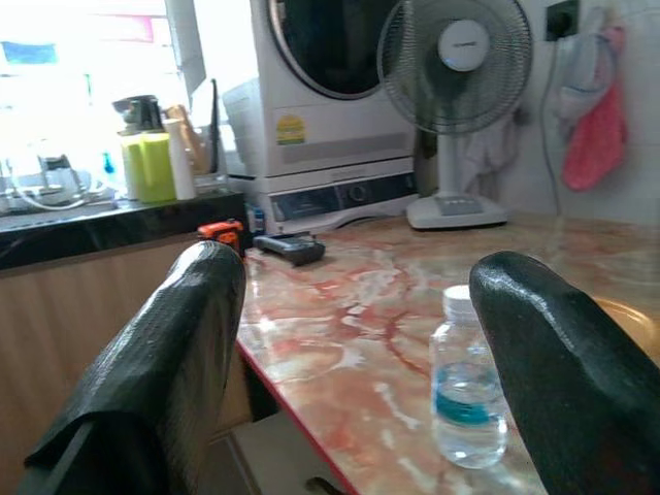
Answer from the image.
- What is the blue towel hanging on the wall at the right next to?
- The towel there is pink, not blue; it hangs beside a whitish cloth.
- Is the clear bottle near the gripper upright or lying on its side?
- It is upright.
- How far off is the point at (498, 59) from whoever took this picture, in m?
- 0.898 meters
- please estimate depth for the point at (344, 384)
Measure in m.
- 0.420 meters
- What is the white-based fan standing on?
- The marble-patterned tabletop.
- Determine whether the bottle at (466, 381) is located at a distance greater than 0.1 meters from the camera.
- yep
